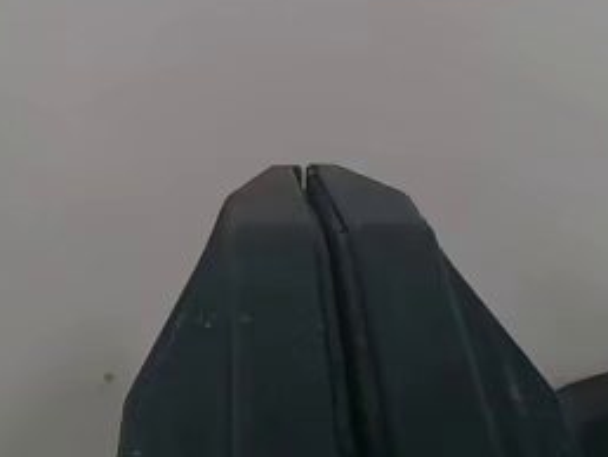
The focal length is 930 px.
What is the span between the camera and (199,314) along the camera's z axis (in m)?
0.073

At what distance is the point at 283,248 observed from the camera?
0.076 m

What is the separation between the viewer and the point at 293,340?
0.222ft

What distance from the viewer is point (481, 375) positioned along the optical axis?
0.067m

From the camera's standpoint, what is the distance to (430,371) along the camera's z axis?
6.6 cm

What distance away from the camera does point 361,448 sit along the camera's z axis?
63 mm

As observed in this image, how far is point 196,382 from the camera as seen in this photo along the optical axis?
6.6cm
